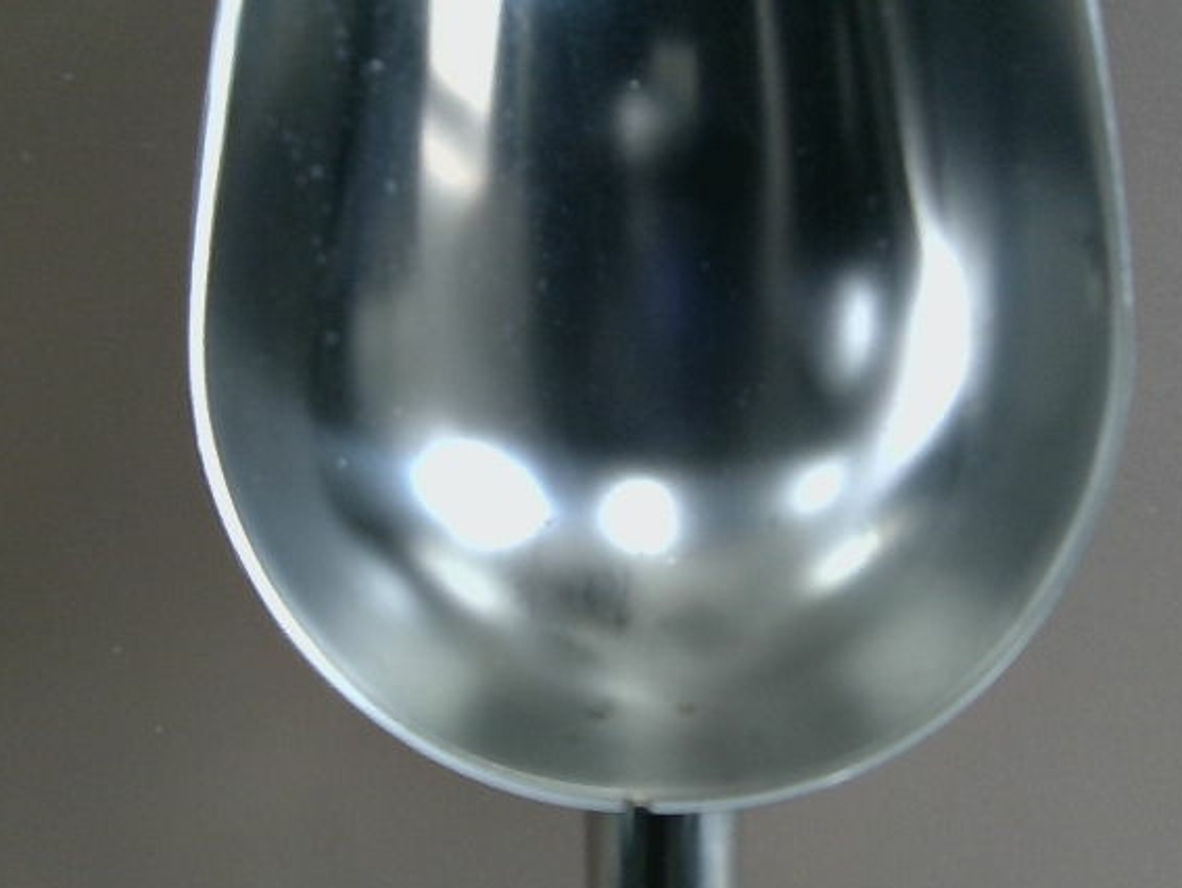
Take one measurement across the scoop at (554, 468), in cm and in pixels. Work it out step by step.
Actual span ≈ 12.5 cm
Edge pixels: (207, 468), (1112, 468)
Span in pixels = 1112 − 207 = 905 px
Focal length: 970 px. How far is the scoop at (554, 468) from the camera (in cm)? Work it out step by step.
Distance from the camera = focal length × actual span / span in pixels = 970 × 12.5 / 905 = 13.4 cm
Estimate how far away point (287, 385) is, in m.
0.128
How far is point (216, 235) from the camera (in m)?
0.128
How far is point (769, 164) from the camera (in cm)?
12.9
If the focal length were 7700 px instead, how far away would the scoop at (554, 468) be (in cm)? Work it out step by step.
Distance from the camera = focal length × actual span / span in pixels = 7700 × 12.5 / 905 = 106.4 cm
